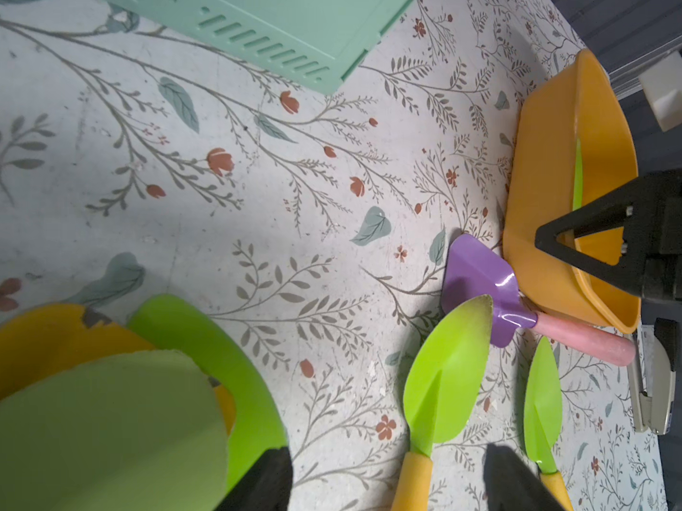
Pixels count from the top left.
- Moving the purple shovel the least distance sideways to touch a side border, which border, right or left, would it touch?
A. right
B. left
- A. right
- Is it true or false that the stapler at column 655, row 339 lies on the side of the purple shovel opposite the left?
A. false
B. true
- B. true
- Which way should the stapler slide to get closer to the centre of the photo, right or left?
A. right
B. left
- B. left
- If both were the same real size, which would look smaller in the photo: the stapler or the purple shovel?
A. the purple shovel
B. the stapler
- B. the stapler
